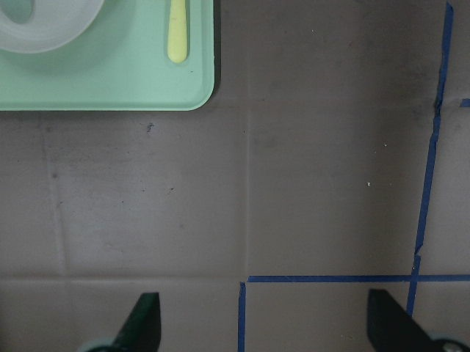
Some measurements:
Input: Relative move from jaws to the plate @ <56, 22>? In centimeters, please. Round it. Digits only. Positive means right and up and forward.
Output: (-22, +21, +25)
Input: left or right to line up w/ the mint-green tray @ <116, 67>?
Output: left
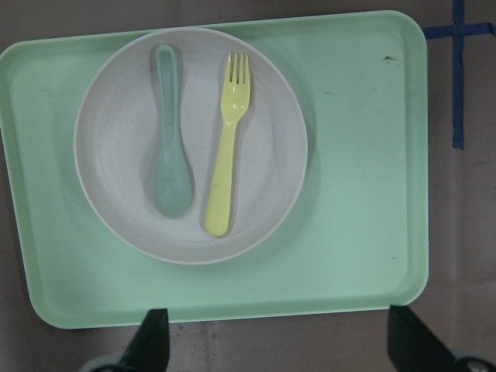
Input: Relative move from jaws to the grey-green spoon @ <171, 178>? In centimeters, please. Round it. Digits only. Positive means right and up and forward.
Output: (-8, +5, +17)
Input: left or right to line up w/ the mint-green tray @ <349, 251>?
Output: right
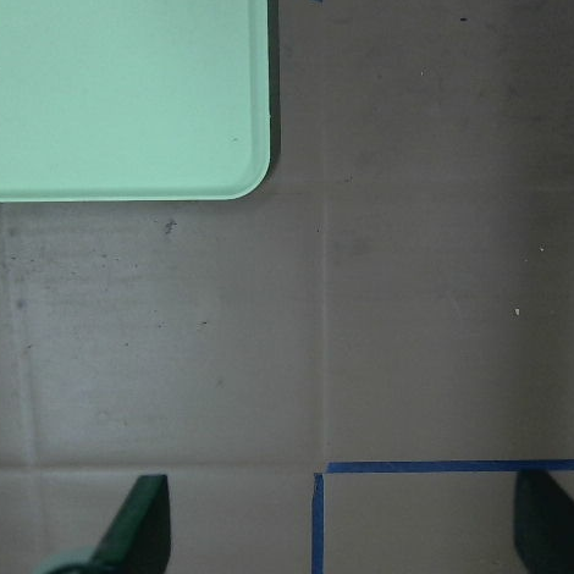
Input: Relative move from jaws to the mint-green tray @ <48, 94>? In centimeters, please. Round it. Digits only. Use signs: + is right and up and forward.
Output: (-20, +17, +28)
